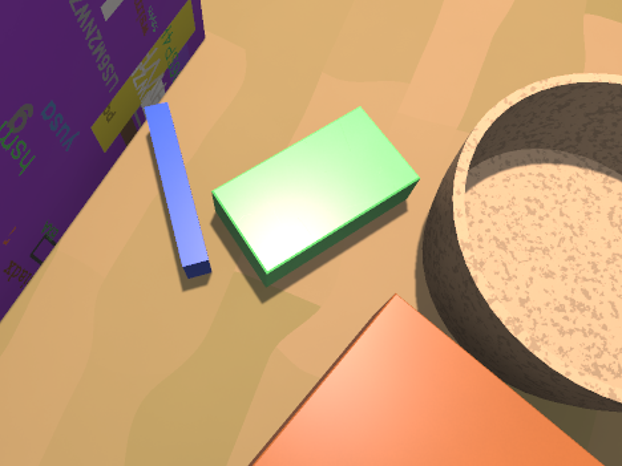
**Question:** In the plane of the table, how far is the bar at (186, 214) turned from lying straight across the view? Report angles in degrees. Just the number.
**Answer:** 72

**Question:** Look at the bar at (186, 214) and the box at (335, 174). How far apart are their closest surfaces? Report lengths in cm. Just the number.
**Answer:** 0.9

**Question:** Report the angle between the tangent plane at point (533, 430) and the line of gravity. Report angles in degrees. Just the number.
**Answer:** 90

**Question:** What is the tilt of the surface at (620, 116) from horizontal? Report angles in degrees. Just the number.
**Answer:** 87

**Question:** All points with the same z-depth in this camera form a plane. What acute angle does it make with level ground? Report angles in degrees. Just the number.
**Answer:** 20

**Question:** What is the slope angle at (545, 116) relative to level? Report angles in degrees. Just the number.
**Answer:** 86

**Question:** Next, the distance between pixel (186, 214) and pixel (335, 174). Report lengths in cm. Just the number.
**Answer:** 6.8

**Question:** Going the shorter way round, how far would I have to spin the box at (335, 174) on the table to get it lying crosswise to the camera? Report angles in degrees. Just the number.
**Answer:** 35

